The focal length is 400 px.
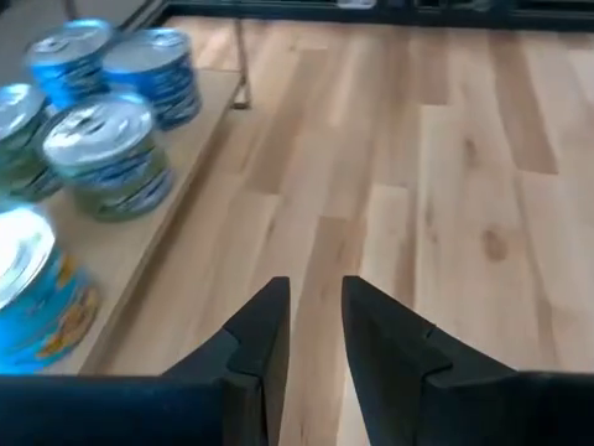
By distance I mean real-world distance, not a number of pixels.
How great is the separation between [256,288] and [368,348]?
0.821 ft

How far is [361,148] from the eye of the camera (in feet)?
1.421

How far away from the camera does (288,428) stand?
0.259 meters

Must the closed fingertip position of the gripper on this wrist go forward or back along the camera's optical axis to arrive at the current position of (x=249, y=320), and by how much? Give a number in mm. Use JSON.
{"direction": "back", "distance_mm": 33}

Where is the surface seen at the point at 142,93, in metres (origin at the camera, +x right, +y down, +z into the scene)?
(-0.138, -0.116, 0.354)

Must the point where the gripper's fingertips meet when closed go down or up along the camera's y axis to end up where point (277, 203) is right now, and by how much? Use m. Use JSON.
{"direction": "up", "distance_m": 0.038}

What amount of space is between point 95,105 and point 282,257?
0.639 ft

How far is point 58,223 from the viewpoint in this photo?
0.321 meters

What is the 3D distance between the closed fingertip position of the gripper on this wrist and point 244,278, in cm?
23.1

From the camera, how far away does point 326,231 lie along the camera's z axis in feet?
1.191

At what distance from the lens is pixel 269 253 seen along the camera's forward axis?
13.74 inches

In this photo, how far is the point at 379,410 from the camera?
0.078m

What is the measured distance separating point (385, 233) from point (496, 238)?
94 millimetres

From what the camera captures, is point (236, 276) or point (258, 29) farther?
point (258, 29)

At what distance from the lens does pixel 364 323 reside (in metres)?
0.084

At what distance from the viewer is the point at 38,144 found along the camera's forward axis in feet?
1.013

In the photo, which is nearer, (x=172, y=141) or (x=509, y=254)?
(x=509, y=254)

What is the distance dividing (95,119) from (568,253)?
1.295ft

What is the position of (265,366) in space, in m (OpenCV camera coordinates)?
(-0.005, 0.022, 0.060)

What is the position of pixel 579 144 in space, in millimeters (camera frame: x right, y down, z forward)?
(292, -81, 421)

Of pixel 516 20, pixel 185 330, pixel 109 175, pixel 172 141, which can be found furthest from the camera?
pixel 516 20

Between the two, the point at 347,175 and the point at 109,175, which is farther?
the point at 347,175

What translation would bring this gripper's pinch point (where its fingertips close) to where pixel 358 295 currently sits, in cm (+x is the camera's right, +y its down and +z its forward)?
(0.8, -0.3, -1.7)

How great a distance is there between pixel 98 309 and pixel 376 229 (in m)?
0.232

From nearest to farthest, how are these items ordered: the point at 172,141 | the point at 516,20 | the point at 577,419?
the point at 577,419 → the point at 172,141 → the point at 516,20

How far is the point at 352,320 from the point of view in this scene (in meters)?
0.093

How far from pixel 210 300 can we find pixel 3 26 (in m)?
3.401
